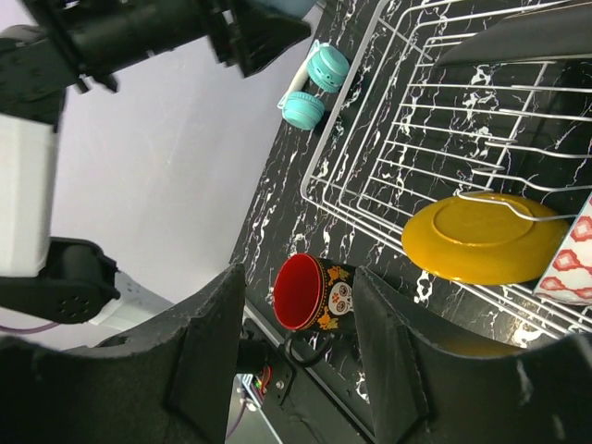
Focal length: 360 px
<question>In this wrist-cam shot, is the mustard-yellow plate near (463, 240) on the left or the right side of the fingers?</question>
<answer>right</answer>
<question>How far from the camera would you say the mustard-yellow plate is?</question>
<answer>0.325 m</answer>
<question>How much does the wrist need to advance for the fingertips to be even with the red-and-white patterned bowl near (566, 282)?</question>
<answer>0.049 m</answer>
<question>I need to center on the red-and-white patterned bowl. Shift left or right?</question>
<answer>right</answer>
